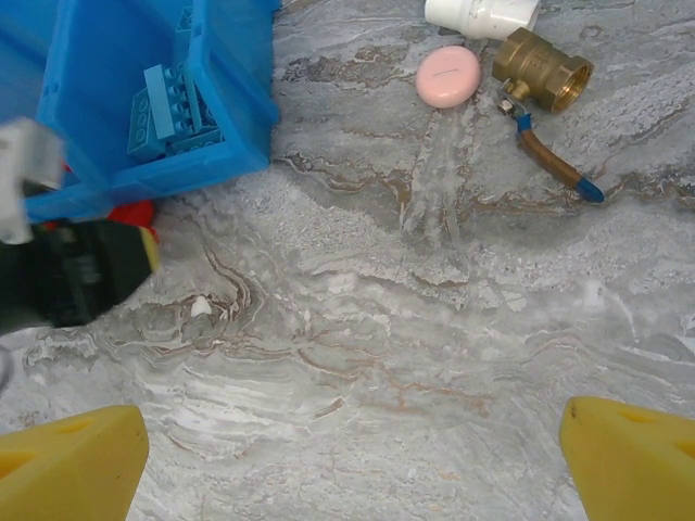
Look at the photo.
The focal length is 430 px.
(1) In terms of distance to the camera, which is greater: the spot at pixel x=126, y=369 or the spot at pixel x=21, y=297? Return JSON.
Solution: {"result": "spot at pixel x=126, y=369"}
(2) Tell me the depth offset from the spot at pixel x=198, y=22 to the spot at pixel x=169, y=293. Report lengths in centimetres. Return JSON.
Solution: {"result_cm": 9.1}
(3) what is distance of the spot at pixel x=559, y=199 to the camera
Report lengths in centimetres. Return JSON.
Solution: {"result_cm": 28.5}
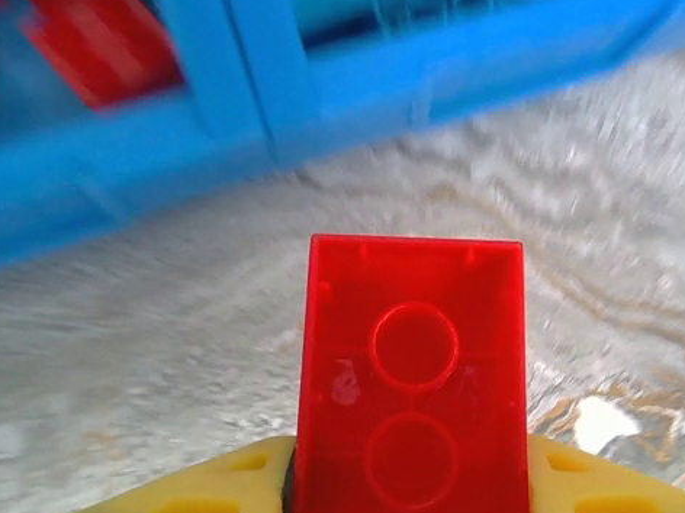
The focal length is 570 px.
(4) In terms of distance to the camera, which is greater: the spot at pixel x=447, y=354 or the spot at pixel x=140, y=342? Return JSON.
Solution: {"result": "spot at pixel x=140, y=342"}
(5) what is distance of the spot at pixel x=424, y=307 to the camera
Report lengths in centimetres. Return JSON.
Solution: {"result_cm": 7.9}
